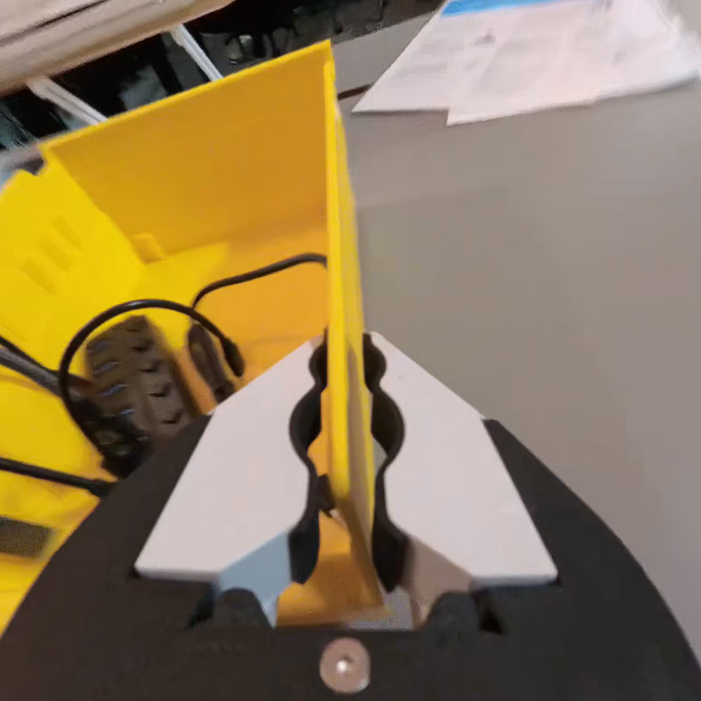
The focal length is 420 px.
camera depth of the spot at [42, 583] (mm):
60
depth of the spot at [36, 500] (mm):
216
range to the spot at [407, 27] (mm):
548
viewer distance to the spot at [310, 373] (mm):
114
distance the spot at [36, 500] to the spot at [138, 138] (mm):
229
